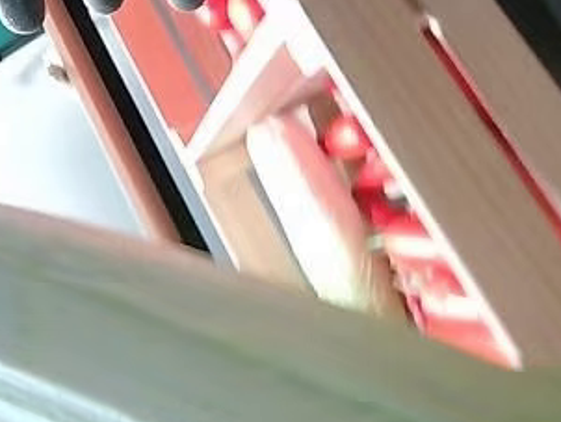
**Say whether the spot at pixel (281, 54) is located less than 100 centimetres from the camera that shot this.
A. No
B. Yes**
B

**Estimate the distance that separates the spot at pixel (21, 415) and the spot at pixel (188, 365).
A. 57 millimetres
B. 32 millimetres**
B

